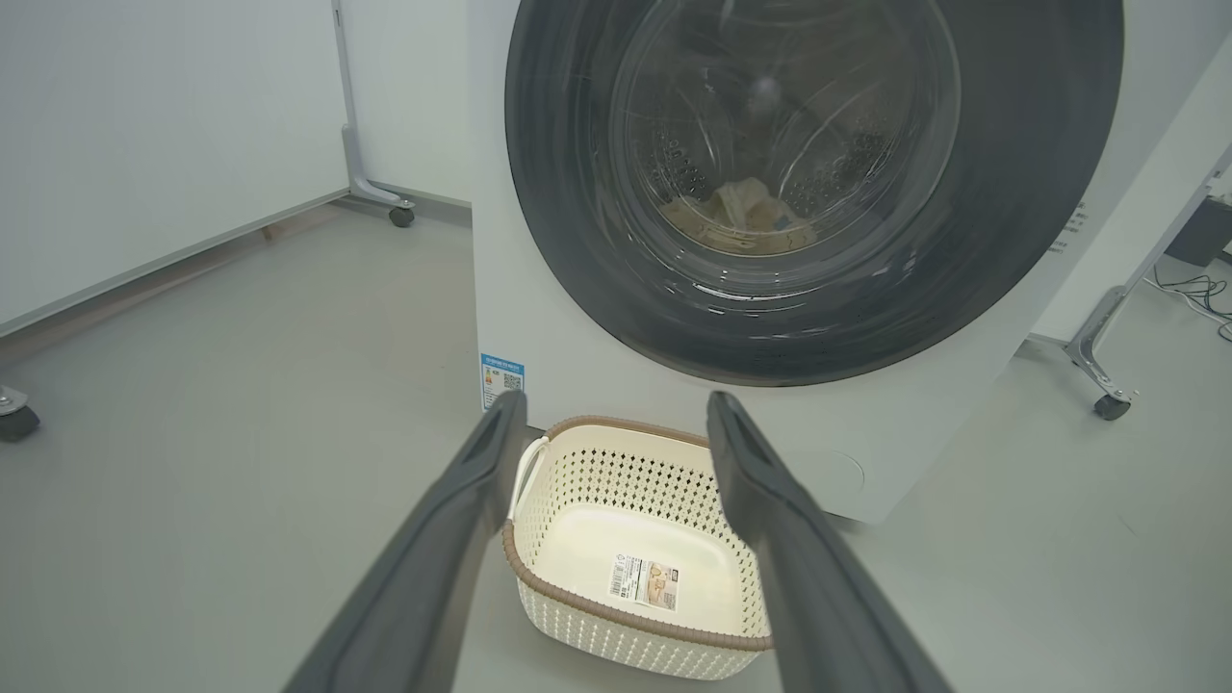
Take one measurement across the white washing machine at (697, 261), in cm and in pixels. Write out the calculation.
Real size ~ 58.4 cm
Edges: (475, 261), (1075, 261)
Size in pixels = 1075 - 475 = 600 px
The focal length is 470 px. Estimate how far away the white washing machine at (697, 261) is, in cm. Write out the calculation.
Depth = focal length * real size / size in pixels = 470 * 58.4 / 600 = 45.7 cm
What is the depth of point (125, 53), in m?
0.737
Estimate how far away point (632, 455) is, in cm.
58.2
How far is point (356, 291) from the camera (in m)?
1.009
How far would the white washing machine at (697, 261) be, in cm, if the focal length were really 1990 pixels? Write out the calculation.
Depth = focal length * real size / size in pixels = 1990 * 58.4 / 600 = 193.7 cm
